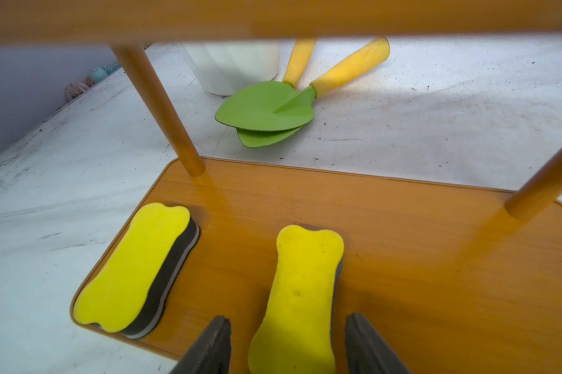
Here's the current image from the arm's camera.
range to the yellow eraser located at (290,349) from gripper tips (cm) = 1.1
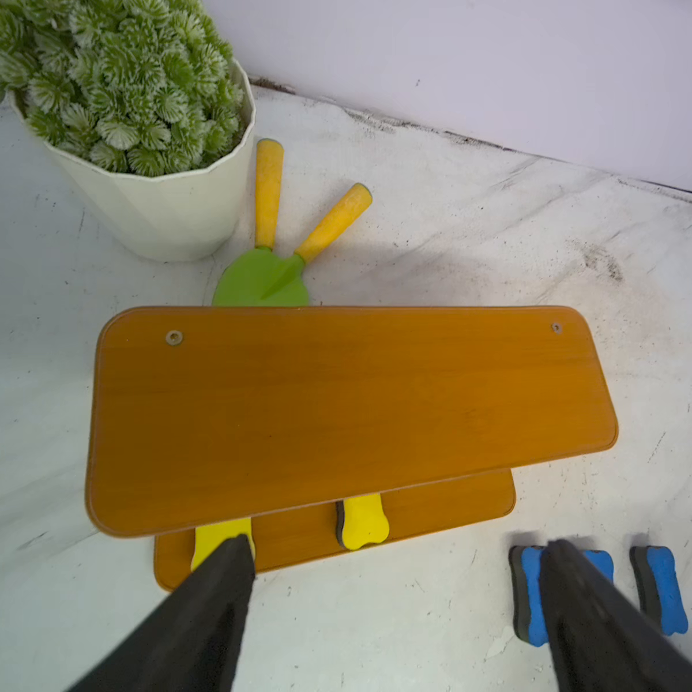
range to the blue eraser located at (523,556) from gripper tips (cm) = 29.9
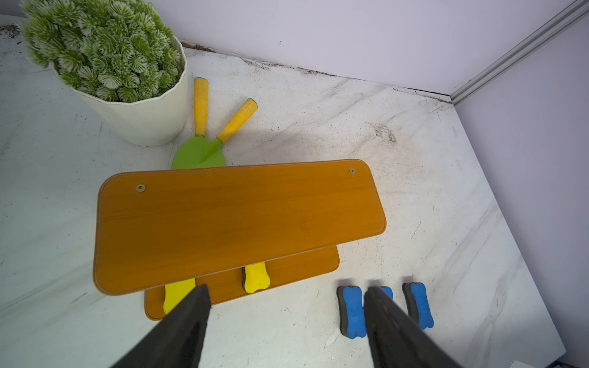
range to the blue eraser located at (352,326) from gripper tips (cm) = 30.4
